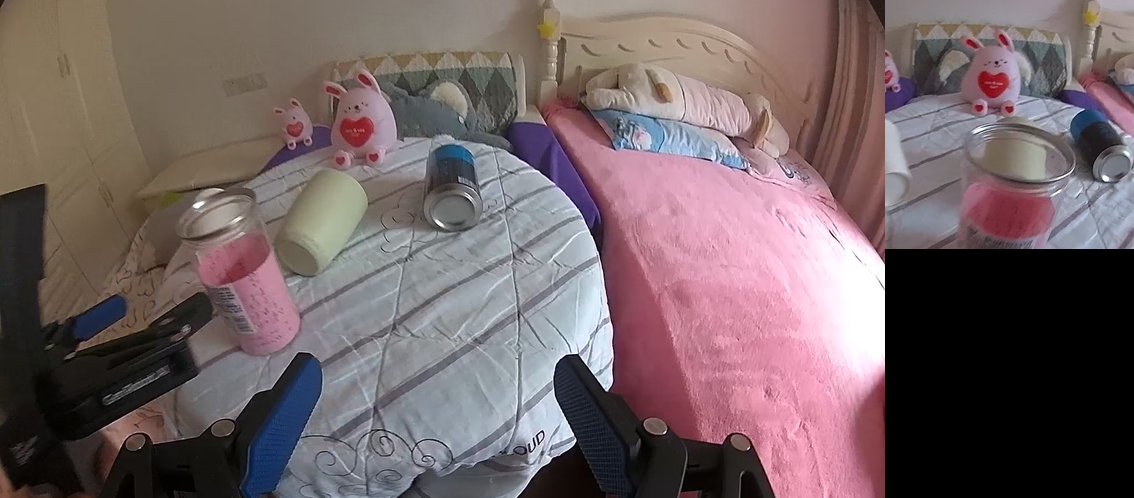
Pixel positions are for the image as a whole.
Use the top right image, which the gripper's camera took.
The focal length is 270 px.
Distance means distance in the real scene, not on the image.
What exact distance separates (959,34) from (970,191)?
1.113 metres

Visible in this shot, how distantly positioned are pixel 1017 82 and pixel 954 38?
72.2 cm

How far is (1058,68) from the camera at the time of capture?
120.6cm

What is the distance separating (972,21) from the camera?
1.288 m

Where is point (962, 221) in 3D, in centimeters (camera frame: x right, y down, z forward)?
(-3.0, 6.3, 16.9)

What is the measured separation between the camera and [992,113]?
51.4 centimetres

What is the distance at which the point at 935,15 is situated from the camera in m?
1.255

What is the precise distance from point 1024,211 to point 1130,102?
1174 millimetres

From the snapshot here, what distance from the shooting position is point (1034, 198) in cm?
14.6

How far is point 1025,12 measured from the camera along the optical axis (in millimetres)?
1287

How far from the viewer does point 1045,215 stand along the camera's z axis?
156mm

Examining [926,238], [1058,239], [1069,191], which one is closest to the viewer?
[926,238]

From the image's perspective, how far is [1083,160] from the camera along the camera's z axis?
411 mm

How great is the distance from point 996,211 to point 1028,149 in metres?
0.045

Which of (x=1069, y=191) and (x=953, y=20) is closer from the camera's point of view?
(x=1069, y=191)

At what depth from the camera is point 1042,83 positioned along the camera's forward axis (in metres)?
1.184

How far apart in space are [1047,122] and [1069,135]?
5.1cm

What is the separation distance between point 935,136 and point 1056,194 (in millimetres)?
300

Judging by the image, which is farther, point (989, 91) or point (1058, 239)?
point (989, 91)

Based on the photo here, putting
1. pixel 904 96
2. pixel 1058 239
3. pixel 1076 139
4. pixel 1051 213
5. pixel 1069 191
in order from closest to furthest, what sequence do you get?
pixel 1051 213, pixel 1058 239, pixel 1069 191, pixel 1076 139, pixel 904 96

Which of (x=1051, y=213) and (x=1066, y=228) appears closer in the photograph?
(x=1051, y=213)

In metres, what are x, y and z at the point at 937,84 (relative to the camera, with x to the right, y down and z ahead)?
(-0.278, -0.168, 1.061)

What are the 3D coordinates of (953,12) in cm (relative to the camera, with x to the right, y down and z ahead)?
(-24.3, -56.6, 125.6)
